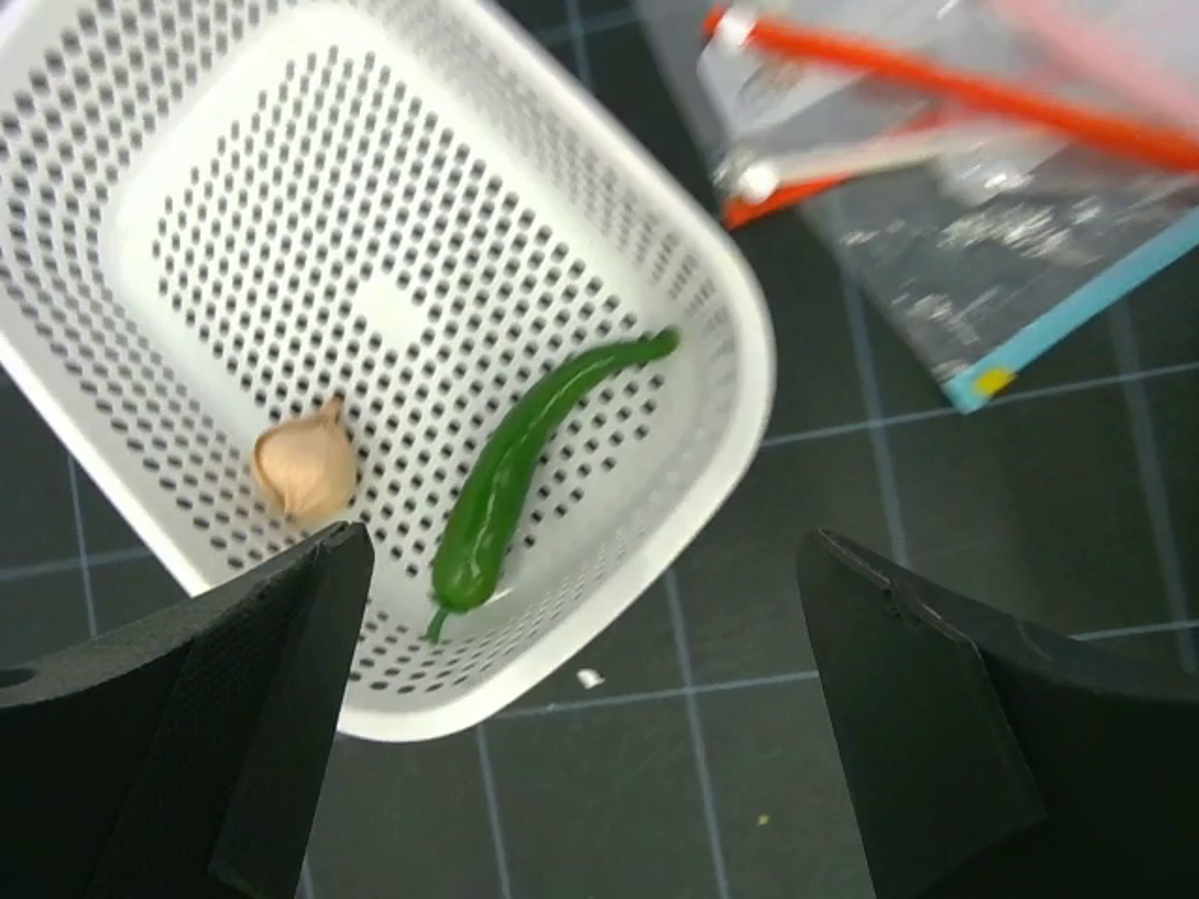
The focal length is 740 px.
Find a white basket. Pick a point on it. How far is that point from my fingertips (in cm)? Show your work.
Where the fingertips would meet: at (584, 543), depth ~ 14.9 cm
White basket: at (272, 206), depth ~ 37.4 cm
Ahead = object depth - fingertip depth = 37.4 - 14.9 = 22.5 cm
Right of the fingertips ~ -16.5 cm
Down from the fingertips ~ -14.4 cm
Distance = sqrt(ahead**2 + right**2 + down**2) = sqrt(22.5**2 + (-16.5)**2 + (-14.4)**2) = 31.4 cm
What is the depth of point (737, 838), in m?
0.34
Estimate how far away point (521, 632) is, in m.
0.30
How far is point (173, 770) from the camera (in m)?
0.08
